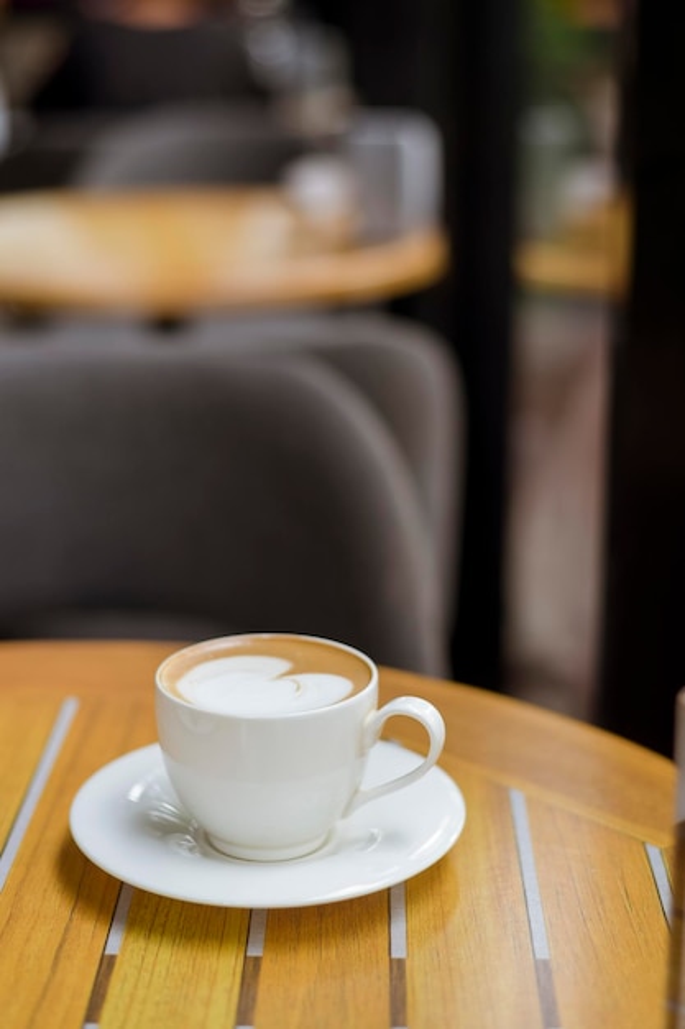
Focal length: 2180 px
What would you say the width of the white coffee cup is?
A: 20.9cm
B: 13.5cm
C: 32.1cm
D: 8.8cm
D
Let me know whether the cup handle exceeds 2cm in width.
A: Yes
B: No
A
how far away is the white coffee cup at (275, 738) from the white saucer at (202, 875)
A: 6.0cm
B: 2.0cm
C: 3.5cm
D: 1.2cm
A
